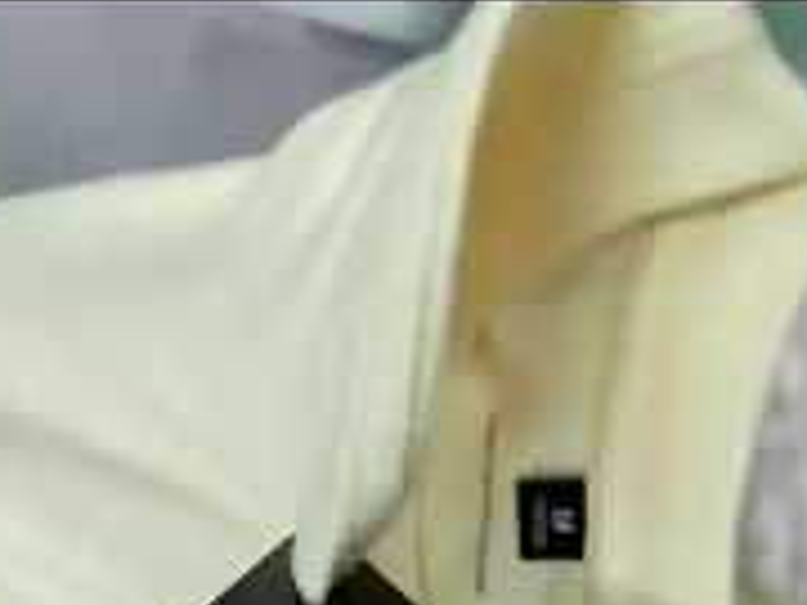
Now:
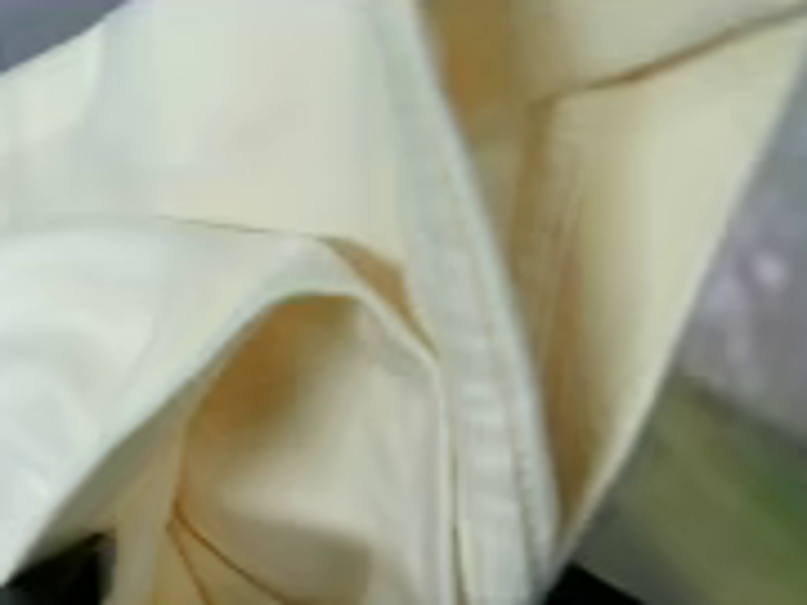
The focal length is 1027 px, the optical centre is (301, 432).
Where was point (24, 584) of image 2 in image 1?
on the gripper
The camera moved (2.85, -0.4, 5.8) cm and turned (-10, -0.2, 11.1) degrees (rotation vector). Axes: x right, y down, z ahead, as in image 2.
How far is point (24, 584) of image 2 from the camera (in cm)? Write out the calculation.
Match in image 1: it moves with the camera, so can't triangulate
Depth ≈ 14.4 cm
